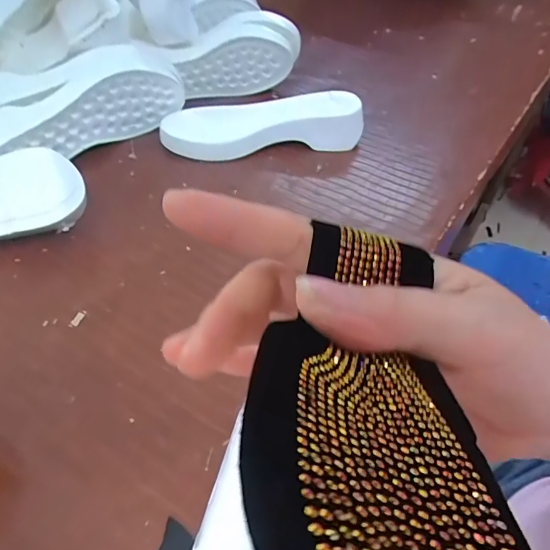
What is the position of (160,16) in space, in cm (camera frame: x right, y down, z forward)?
(-13.7, -31.1, 53.0)

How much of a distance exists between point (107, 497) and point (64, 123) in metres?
0.380

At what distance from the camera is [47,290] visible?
0.393 m

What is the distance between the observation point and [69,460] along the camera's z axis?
0.969 feet

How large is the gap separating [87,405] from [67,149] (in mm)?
309

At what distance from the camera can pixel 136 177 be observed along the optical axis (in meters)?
0.506

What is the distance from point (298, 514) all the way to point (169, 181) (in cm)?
47.1

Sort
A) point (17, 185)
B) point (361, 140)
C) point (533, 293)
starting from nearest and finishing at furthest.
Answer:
point (17, 185)
point (361, 140)
point (533, 293)

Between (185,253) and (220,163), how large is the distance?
15.2cm

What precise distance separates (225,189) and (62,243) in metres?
0.182

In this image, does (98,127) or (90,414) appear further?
(98,127)

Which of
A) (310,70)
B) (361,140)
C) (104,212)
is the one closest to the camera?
(104,212)

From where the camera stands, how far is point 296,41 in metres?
0.568

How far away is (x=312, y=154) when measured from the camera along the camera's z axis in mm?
544

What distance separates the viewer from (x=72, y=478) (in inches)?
11.37

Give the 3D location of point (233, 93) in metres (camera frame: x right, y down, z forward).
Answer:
(-0.059, -0.256, 0.621)

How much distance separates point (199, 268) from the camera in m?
0.420

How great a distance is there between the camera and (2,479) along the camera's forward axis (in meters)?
0.288

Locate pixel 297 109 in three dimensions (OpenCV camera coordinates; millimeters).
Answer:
(29, -218, 579)

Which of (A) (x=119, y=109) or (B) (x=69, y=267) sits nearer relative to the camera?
(B) (x=69, y=267)

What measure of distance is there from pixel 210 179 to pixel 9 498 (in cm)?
34.9

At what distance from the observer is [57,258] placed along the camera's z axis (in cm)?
41.9
